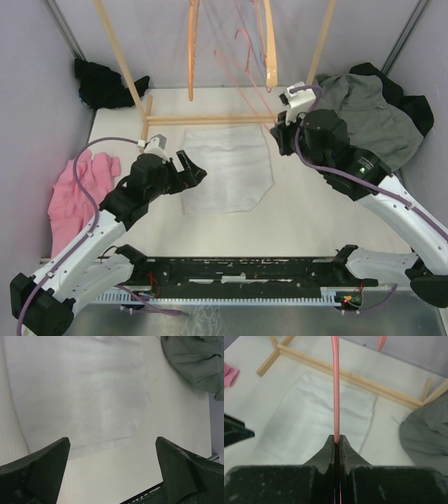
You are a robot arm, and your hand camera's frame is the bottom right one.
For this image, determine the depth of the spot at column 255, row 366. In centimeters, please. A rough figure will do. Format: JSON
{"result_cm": 62}
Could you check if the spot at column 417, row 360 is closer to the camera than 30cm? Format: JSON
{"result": false}
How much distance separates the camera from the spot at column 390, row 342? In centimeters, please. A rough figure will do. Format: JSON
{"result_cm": 59}
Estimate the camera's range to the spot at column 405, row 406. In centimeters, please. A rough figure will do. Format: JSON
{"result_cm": 53}
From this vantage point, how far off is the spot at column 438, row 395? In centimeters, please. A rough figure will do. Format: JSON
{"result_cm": 41}
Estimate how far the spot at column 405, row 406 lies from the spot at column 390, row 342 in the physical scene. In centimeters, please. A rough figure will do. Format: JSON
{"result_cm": 27}
